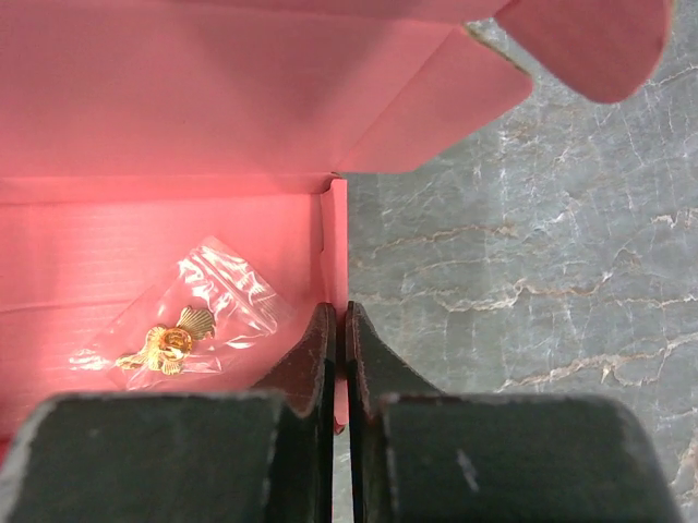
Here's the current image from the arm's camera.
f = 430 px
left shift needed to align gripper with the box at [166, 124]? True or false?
True
